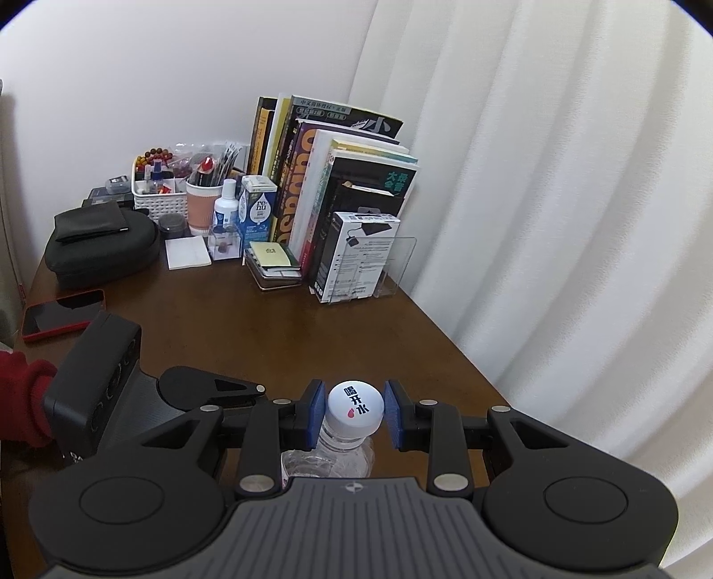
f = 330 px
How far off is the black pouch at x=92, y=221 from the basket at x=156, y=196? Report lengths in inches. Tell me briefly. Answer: The distance is about 6.5 inches.
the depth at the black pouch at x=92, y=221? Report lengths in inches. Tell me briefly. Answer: Roughly 16.3 inches.
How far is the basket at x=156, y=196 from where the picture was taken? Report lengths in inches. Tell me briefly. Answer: Its depth is about 21.7 inches.
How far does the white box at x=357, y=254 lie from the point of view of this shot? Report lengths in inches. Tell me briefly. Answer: Around 19.5 inches.
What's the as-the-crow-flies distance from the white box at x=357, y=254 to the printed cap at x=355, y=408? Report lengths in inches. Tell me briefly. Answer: Best guess: 15.2 inches.
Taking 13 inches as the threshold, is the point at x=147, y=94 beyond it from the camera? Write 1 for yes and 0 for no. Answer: 1
